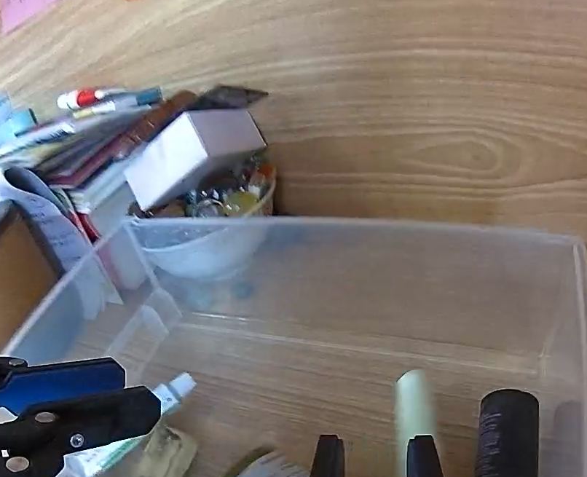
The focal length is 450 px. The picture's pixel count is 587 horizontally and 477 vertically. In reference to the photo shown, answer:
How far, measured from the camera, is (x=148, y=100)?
33.9 cm

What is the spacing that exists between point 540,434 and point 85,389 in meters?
0.189

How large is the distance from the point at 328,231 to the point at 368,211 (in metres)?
0.122

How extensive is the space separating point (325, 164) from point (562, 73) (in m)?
0.172

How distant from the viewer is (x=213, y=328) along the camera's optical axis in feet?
0.926

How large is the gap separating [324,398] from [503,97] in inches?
8.00

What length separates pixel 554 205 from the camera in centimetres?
26.2

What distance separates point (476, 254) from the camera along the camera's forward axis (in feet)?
0.605

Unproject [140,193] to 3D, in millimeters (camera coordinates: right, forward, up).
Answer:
(-106, 302, 35)

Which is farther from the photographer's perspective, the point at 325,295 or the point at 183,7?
the point at 183,7

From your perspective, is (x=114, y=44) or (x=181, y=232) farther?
(x=114, y=44)

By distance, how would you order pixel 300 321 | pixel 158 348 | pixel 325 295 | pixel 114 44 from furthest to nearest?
pixel 114 44
pixel 158 348
pixel 300 321
pixel 325 295

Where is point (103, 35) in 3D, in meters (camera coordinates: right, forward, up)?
(-0.166, 0.336, 0.181)

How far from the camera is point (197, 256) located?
0.267 m

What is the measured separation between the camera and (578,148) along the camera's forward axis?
0.771 ft

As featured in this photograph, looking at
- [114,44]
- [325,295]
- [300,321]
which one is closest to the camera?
[325,295]

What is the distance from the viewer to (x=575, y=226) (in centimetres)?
26.2

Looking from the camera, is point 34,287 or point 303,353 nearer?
point 303,353

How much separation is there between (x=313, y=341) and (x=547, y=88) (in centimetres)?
20.4

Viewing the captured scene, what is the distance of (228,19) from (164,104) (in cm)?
7.4

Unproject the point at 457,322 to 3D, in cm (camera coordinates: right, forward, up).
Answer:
(8.1, 21.0, -4.1)

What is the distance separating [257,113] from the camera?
32.4cm

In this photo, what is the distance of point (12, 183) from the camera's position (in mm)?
267
